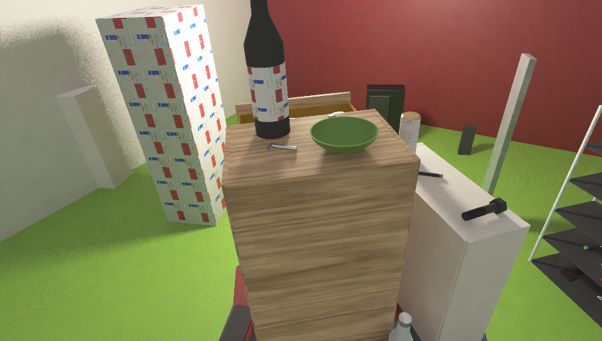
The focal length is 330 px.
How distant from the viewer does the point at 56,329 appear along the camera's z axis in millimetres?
1866

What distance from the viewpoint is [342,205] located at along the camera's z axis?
2.044 ft

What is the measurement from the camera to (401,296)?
3.421 ft

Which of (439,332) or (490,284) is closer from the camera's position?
(490,284)

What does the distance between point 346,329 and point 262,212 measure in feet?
1.490

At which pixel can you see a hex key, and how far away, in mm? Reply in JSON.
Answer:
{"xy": [281, 146], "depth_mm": 656}

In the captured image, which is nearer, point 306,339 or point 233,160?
point 233,160

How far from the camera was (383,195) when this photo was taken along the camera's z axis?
0.625 meters

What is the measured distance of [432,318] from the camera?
881 mm

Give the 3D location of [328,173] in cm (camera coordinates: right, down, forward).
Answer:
(4.8, 0.6, 57.9)

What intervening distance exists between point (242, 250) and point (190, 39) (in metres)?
1.763

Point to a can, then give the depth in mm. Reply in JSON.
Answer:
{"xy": [409, 128], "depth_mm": 905}

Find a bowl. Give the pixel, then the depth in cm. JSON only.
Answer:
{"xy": [343, 133], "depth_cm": 68.8}

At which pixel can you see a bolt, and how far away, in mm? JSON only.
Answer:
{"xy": [493, 207], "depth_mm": 737}

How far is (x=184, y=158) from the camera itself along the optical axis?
222.3cm

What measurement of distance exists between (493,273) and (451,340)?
0.839ft

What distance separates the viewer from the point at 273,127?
2.241 feet

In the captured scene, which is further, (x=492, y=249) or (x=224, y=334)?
(x=224, y=334)

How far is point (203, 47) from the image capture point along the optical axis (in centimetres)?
217.7

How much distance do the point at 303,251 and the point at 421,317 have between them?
502 mm

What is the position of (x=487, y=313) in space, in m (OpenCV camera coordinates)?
(0.496, 0.381, 0.878)
